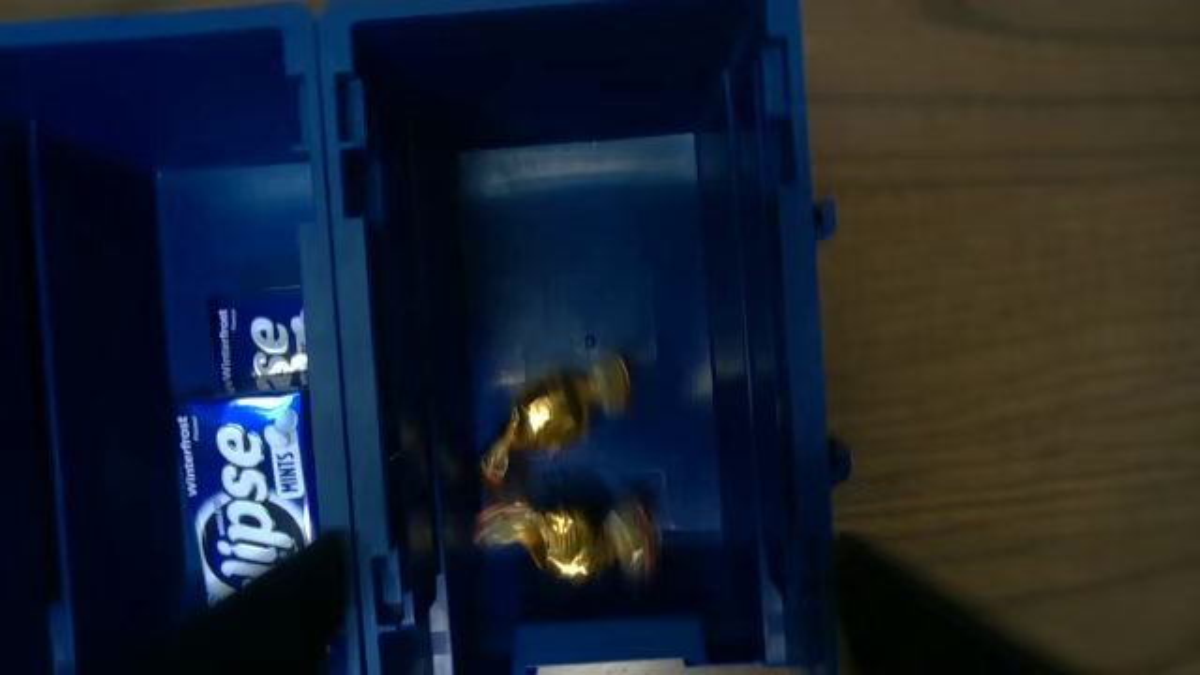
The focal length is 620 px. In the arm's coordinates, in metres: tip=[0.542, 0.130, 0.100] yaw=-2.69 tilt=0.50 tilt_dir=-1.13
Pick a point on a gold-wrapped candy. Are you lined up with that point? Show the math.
Gold-wrapped candy: at (555, 402)
Going straight down, the gripper lands at: (598, 436)
Offset right in the picture: about -0.014 m
Offset up in the picture: about 0.011 m
Picture right, in the arm's axes = (cos(yaw), sin(yaw)) = (cos(-2.69), sin(-2.69)) = (-0.900, -0.436)
Picture up, in the arm's axes = (-sin(yaw), cos(yaw)) = (0.436, -0.900)
Move = offset right * picture right + offset up * picture up = -0.014 * (-0.900, -0.436) + 0.011 * (0.436, -0.900) = (0.017, -0.004) m
Target = tip + move = (0.542, 0.130) + (0.017, -0.004) = (0.559, 0.126) m
Length of the move = sqrt(0.017^2 + (-0.004)^2) = 0.017 m
Lined up (within 0.02 m)? 0.017 < 0.02, so yes
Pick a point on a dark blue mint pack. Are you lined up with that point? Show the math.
Dark blue mint pack: at (244, 432)
Going straight down, the gripper lands at: (598, 436)
Offset right in the picture: about -0.090 m
Offset up in the picture: about 0.006 m
Picture right, in the arm's axes = (cos(yaw), sin(yaw)) = (cos(-2.69), sin(-2.69)) = (-0.900, -0.436)
Picture up, in the arm's axes = (-sin(yaw), cos(yaw)) = (0.436, -0.900)
Move = offset right * picture right + offset up * picture up = -0.090 * (-0.900, -0.436) + 0.006 * (0.436, -0.900) = (0.084, 0.034) m
Target = tip + move = (0.542, 0.130) + (0.084, 0.034) = (0.626, 0.164) m
Length of the move = sqrt(0.084^2 + 0.034^2) = 0.091 m
Lined up (within 0.02 m)? 0.091 >= 0.02, so no
